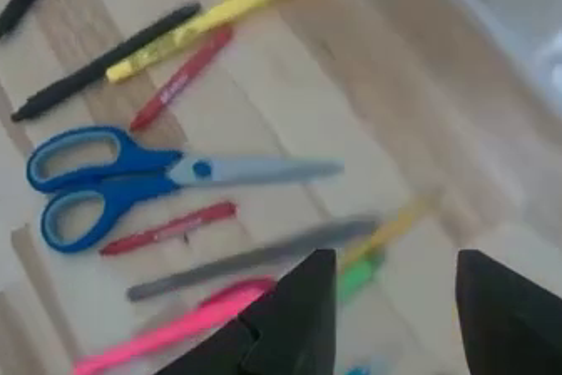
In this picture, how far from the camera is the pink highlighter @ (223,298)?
11.6in
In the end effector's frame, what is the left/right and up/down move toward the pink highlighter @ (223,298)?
left: 3.0in and down: 4.3in
